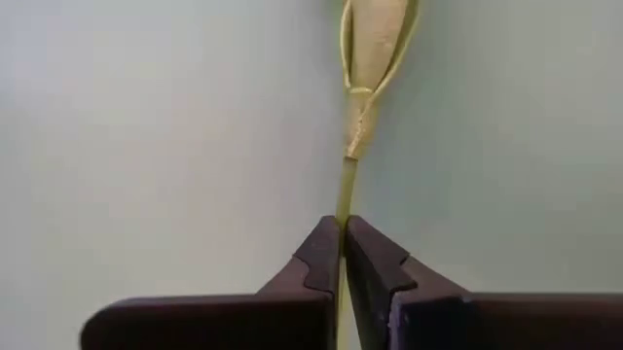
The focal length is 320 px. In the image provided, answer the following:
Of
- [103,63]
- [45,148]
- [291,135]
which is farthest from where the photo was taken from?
[45,148]

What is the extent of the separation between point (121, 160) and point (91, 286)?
0.306 ft

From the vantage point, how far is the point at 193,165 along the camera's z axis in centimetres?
15.2

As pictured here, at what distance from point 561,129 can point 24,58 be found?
26.2cm

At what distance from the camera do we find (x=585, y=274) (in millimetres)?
105

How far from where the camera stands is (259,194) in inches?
5.61

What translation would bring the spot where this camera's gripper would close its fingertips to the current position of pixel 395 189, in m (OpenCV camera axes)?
(0.019, -0.013, 0.012)

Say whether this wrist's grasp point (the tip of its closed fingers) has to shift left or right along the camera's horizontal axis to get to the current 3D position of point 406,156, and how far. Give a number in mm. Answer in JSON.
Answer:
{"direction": "right", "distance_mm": 22}

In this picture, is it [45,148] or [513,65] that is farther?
[45,148]

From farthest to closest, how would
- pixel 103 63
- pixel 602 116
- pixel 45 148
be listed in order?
pixel 45 148 → pixel 103 63 → pixel 602 116

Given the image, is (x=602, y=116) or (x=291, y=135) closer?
(x=602, y=116)

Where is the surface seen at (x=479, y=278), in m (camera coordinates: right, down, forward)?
(0.060, 0.038, 0.118)

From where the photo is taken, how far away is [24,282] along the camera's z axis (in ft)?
0.74

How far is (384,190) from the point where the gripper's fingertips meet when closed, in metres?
0.02

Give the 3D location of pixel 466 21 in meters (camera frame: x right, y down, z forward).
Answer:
(0.049, -0.050, 0.103)

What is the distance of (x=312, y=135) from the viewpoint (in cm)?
12.9

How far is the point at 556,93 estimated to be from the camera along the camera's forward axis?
0.323ft

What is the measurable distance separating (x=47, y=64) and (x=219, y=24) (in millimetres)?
116

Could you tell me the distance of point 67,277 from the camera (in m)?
0.21

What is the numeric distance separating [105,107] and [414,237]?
166mm

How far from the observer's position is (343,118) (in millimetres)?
123

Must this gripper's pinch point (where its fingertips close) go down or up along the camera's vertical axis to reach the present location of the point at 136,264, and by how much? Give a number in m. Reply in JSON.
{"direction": "down", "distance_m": 0.033}

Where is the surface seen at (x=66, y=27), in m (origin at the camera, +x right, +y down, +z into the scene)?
(-0.131, -0.077, 0.164)

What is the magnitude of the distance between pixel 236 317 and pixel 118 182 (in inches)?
6.73

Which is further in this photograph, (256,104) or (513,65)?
(256,104)

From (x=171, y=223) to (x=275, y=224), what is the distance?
2.42 inches

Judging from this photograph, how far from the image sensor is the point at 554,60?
0.10m
